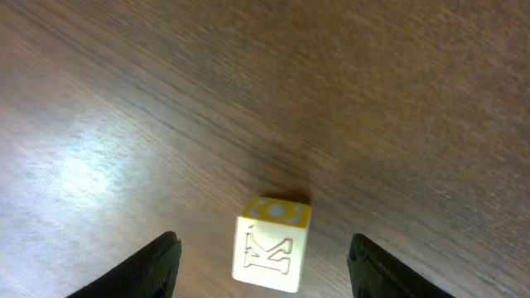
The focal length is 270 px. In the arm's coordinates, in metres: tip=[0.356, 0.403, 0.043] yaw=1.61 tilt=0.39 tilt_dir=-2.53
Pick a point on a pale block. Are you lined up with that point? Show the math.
Pale block: at (273, 220)
Spot straight below the gripper: (272, 226)
Gap right in the image ≈ 0.000 m
Gap up in the image ≈ 0.002 m
Image right, in the arm's axes = (cos(yaw), sin(yaw)) = (cos(1.61), sin(1.61)) = (-0.039, 0.999)
Image up, in the arm's axes = (-sin(yaw), cos(yaw)) = (-0.999, -0.039)
Move = gap right * image right + gap up * image up = 0.000 * (-0.039, 0.999) + 0.002 * (-0.999, -0.039) = (-0.002, 0.000) m
New position = tip + move = (0.356, 0.403) + (-0.002, 0.000) = (0.354, 0.403) m
Length of the move = sqrt((-0.002)^2 + 0.000^2) = 0.002 m
Lined up (within 0.02 m)? 0.002 < 0.02, so yes
